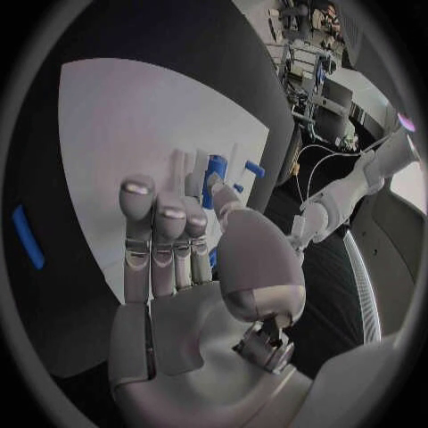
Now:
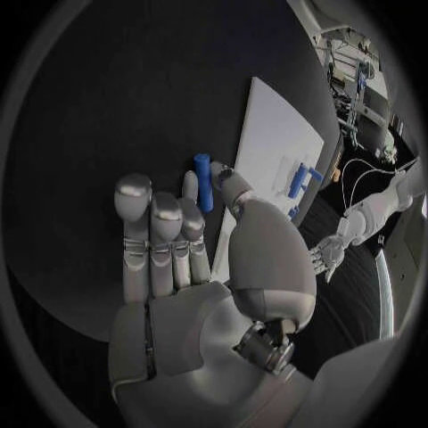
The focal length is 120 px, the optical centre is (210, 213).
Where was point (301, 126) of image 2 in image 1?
[211, 101]
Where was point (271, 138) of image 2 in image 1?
[131, 129]
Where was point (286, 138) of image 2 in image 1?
[174, 122]
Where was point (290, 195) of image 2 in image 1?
[205, 204]
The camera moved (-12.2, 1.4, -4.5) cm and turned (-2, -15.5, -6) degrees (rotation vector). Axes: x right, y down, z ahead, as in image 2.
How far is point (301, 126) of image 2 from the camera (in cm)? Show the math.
Match in image 1: (211, 101)
Lens distortion: too large to triangulate
Estimated depth ≈ 16.2 cm
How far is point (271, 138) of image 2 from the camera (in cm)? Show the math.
Match in image 1: (131, 129)
Lens distortion: too large to triangulate
Estimated depth ≈ 14.0 cm
